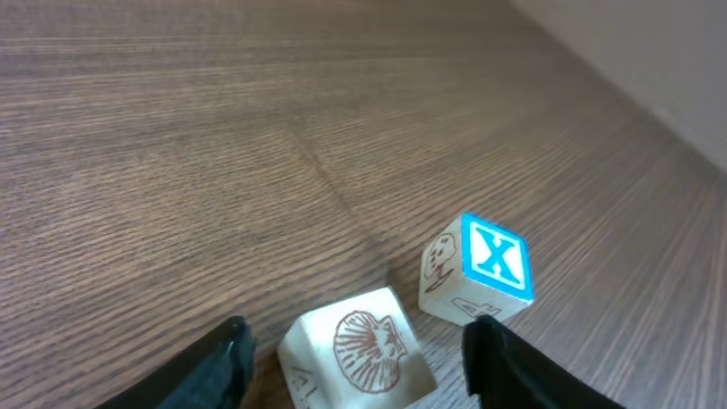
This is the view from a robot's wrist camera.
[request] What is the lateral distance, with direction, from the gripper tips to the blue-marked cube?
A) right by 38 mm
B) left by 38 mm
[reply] A
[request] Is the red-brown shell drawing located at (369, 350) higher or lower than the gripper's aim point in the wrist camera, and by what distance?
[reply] Down by 2 mm
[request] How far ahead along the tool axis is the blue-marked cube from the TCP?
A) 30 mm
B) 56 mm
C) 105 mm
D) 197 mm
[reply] A
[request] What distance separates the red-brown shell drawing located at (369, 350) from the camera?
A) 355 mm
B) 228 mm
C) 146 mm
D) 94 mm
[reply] D
